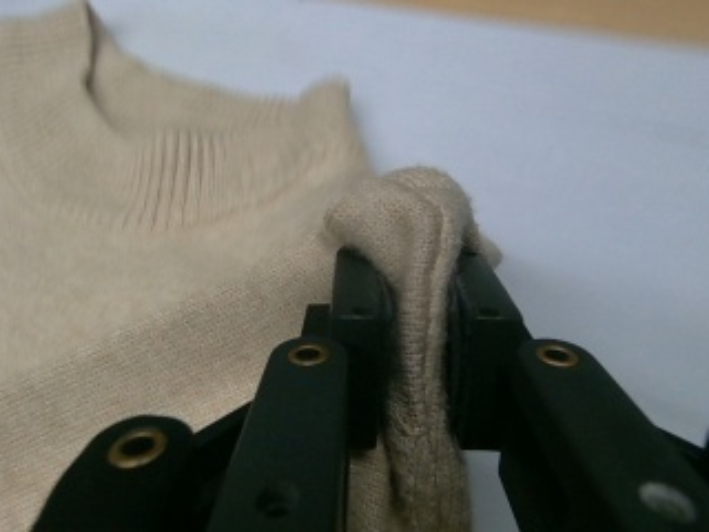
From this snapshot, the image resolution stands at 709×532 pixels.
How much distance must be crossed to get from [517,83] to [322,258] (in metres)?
0.118

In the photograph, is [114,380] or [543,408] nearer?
[543,408]

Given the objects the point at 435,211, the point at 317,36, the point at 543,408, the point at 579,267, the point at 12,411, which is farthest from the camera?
the point at 317,36

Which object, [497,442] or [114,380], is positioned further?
[114,380]

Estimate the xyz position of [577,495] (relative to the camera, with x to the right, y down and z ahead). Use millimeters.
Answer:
(24, 25, 51)

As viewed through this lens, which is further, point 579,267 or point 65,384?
point 579,267

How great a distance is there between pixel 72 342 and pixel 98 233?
4.3cm

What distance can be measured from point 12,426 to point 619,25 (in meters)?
0.287

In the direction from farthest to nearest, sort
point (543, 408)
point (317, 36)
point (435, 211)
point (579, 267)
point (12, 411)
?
point (317, 36) → point (579, 267) → point (12, 411) → point (435, 211) → point (543, 408)

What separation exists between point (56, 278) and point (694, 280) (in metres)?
0.198

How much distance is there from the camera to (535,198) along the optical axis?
159 mm

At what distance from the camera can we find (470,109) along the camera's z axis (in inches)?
7.28

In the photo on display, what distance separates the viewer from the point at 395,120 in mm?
186

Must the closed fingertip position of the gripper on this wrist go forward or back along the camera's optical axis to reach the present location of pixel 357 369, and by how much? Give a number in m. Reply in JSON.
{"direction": "back", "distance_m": 0.033}

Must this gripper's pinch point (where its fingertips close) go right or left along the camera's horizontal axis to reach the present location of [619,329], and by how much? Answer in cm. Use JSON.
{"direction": "right", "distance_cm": 6.3}

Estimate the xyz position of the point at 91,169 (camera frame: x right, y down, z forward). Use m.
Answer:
(-0.100, -0.037, 0.186)

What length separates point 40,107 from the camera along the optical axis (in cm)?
20.6

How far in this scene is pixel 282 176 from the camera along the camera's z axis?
17.2cm

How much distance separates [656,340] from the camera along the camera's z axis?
0.130 meters

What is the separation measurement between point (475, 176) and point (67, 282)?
14.1 cm

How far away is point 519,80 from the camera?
0.623 ft

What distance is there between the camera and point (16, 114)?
0.672 ft

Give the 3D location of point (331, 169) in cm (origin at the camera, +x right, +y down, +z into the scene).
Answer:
(-0.8, -3.3, 16.6)

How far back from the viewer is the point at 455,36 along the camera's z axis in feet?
0.689

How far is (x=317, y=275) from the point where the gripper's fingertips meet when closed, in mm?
29

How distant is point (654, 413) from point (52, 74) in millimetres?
264

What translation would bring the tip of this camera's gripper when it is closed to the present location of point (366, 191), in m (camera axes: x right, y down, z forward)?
(-0.009, -0.022, -0.008)
